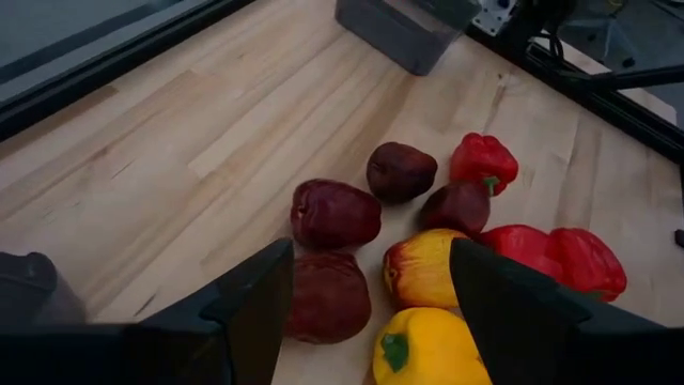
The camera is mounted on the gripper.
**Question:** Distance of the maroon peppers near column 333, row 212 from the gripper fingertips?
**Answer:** about 0.190m

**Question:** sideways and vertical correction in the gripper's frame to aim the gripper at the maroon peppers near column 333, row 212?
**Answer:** left 0.020m and down 0.059m

